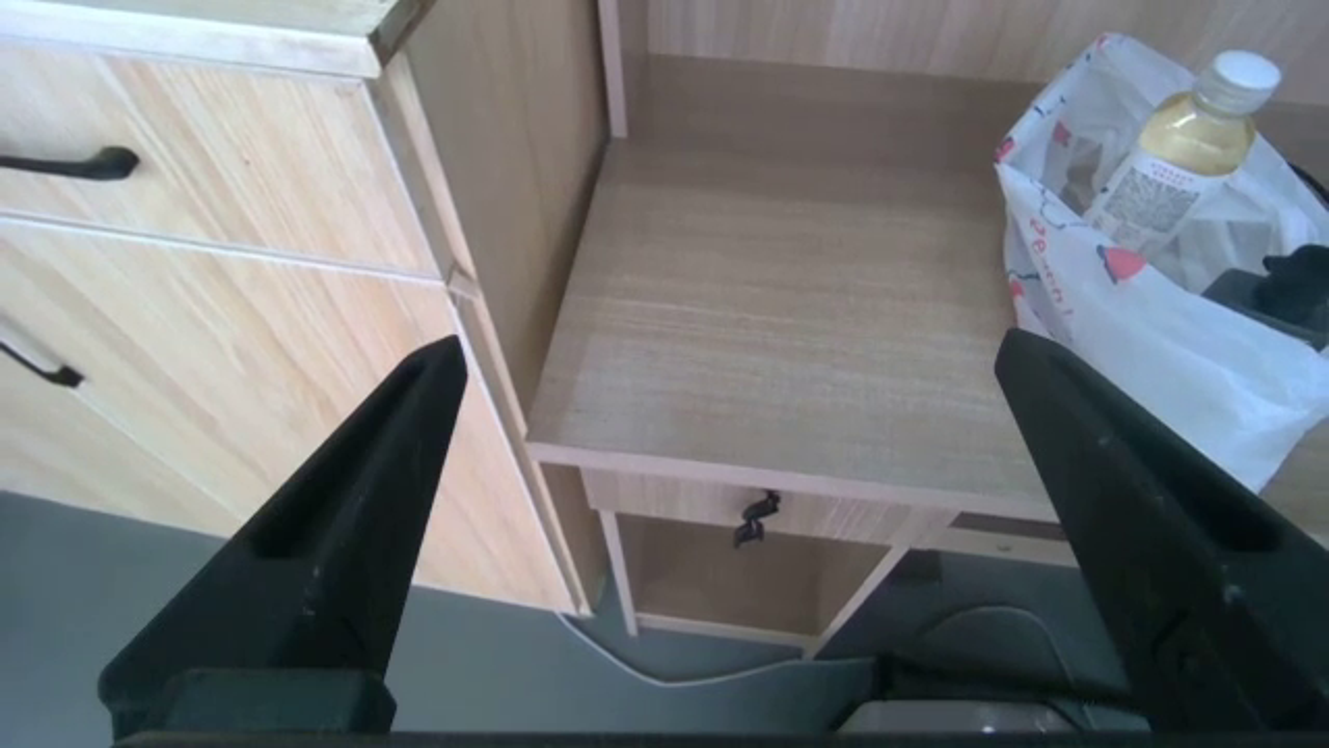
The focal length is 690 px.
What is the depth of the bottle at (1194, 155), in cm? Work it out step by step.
Real size ≈ 5.8 cm
Opposite edges: (1153, 116), (1222, 182)
Size in the image = sqrt((1222 - 1153)^2 + (182 - 116)^2) = 95 px
Depth = focal length * real size / size in the image = 690 * 5.8 / 95 = 42.1 cm
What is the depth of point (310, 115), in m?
0.30
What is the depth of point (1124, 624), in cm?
9.4
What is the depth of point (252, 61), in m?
0.28
